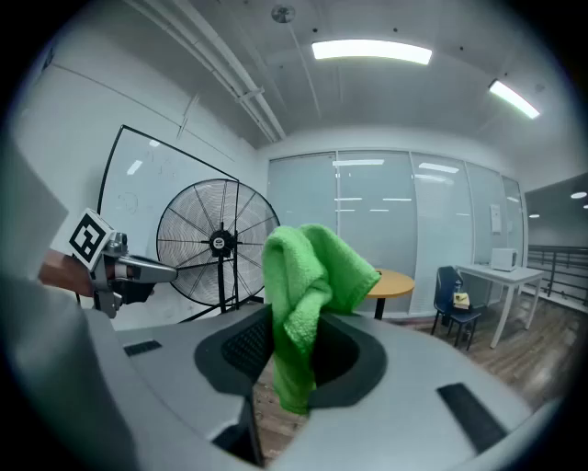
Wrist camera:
Q: Does the point at (413, 209) or the point at (320, 314) sit farther from the camera?
A) the point at (320, 314)
B) the point at (413, 209)
A: B
Q: I need to know: is the point at (326, 258) over 0.19 m from the camera?
A) Yes
B) No
A: B
Q: which is nearer, the point at (286, 132) or the point at (354, 203)
A) the point at (354, 203)
B) the point at (286, 132)
A: A
